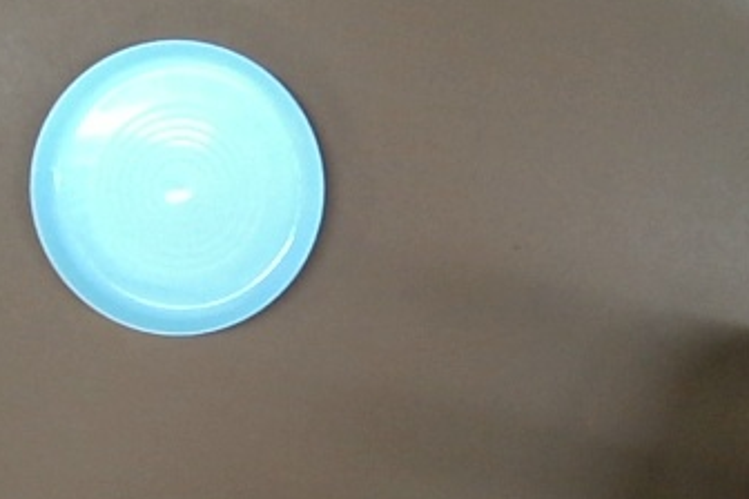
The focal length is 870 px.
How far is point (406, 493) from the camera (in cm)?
58.0
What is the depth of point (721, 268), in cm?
56.0
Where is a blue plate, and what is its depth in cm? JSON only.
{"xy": [174, 174], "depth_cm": 55.7}
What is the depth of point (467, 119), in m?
0.55
